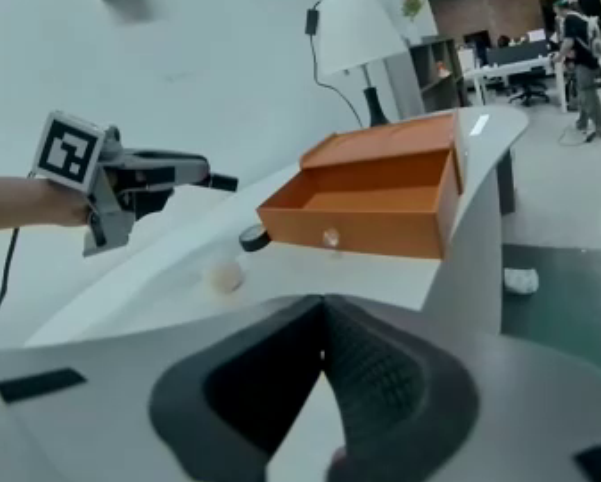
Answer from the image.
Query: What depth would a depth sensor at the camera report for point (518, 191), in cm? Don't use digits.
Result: one hundred fifty-eight centimetres
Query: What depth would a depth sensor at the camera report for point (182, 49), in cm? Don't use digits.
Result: fifty centimetres
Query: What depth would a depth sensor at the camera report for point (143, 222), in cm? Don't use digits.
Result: fifty-six centimetres
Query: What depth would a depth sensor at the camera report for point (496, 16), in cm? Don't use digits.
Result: two hundred eighty-three centimetres
